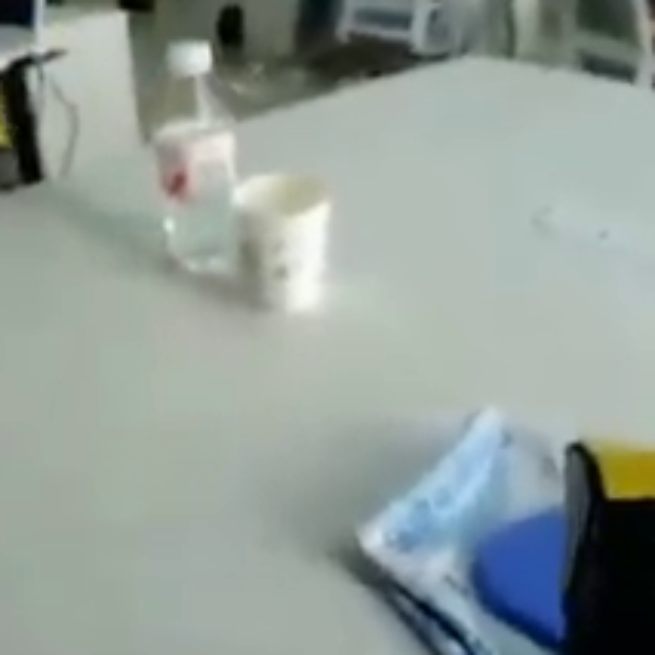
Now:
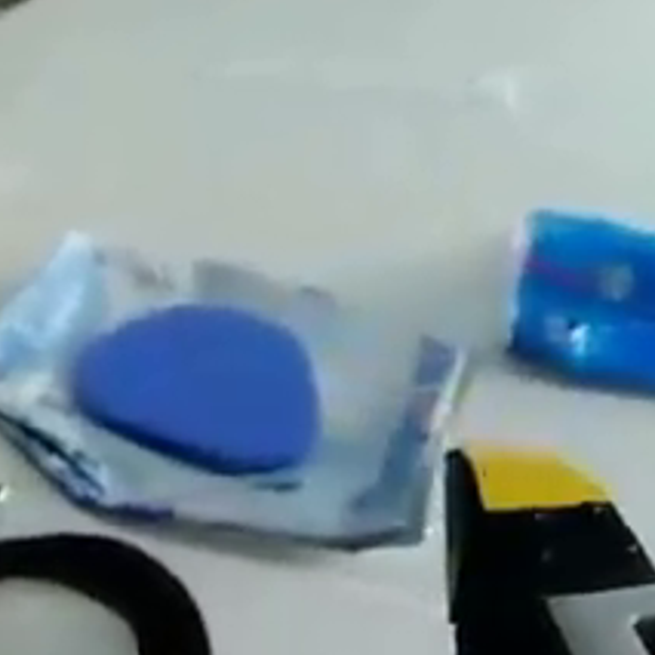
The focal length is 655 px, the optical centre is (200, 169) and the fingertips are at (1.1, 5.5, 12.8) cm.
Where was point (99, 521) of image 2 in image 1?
out of view
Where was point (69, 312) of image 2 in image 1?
[474, 491]
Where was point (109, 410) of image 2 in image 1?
[506, 601]
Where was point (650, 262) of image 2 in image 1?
out of view
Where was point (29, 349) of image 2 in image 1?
[435, 524]
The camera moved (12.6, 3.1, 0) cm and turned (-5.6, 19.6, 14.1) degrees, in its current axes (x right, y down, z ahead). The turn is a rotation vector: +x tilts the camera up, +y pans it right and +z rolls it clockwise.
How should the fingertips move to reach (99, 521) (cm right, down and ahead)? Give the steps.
Same point in image 1: out of view, so can't triangulate
Depth ~ 21.9 cm
Right of the camera ~ -3.8 cm
Down from the camera ~ 13.3 cm
Offset = (right, down, depth) - fingertips = (-3.8, 13.3, 21.9) - (1.1, 5.5, 12.8) = (-4.9, 7.8, 9.1) cm
Between the fingers? no
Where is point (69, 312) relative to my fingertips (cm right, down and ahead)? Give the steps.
Same point in image 1: (474, 491)
Lens distortion: too large to triangulate
Depth ~ 30.9 cm
Right of the camera ~ -6.4 cm
Down from the camera ~ 7.0 cm
Offset = (right, down, depth) - fingertips = (-6.4, 7.0, 30.9) - (1.1, 5.5, 12.8) = (-7.5, 1.5, 18.1) cm
Between the fingers? no
